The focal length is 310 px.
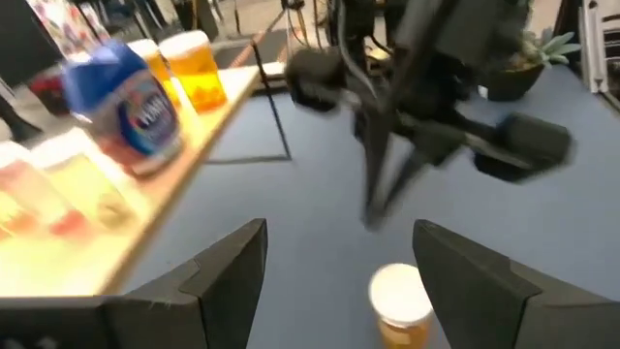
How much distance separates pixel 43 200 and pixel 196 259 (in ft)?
0.669

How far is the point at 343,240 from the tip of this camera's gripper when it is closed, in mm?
246

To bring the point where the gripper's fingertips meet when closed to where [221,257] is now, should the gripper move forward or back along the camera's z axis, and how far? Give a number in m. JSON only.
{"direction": "back", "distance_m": 0.035}

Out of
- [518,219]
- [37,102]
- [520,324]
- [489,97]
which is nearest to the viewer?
[520,324]

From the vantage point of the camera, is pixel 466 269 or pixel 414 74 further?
pixel 414 74

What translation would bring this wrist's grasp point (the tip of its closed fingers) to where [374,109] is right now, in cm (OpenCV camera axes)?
(3.0, -6.3, 9.4)

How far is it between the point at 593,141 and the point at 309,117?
0.401 m

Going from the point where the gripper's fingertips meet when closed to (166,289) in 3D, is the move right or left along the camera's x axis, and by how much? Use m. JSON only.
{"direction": "left", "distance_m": 0.038}

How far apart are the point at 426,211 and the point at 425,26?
23.9cm

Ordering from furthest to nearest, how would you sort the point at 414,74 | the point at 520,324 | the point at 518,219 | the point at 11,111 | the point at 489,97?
the point at 11,111, the point at 489,97, the point at 518,219, the point at 414,74, the point at 520,324

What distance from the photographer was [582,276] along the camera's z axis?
267 millimetres

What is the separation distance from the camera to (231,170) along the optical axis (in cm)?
49.6

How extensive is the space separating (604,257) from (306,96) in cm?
29.8

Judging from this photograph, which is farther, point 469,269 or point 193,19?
point 193,19

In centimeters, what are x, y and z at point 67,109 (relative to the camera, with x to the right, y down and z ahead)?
(-252.6, -70.4, 319.2)

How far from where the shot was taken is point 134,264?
7.79 inches

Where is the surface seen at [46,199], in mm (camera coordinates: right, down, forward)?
(-180, 15, 209)

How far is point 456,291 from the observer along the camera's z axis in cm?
7.9

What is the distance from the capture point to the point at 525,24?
0.149 meters

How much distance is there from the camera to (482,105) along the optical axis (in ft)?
1.583

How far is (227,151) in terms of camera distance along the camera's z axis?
0.539m

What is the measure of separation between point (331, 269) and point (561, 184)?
272 mm

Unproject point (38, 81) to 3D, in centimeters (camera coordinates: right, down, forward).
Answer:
(-270.3, -94.1, 305.6)

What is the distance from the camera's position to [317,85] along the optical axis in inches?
8.64

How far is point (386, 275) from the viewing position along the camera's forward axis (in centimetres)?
23.5

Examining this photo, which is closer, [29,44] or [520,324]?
[520,324]

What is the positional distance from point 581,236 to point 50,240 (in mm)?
447
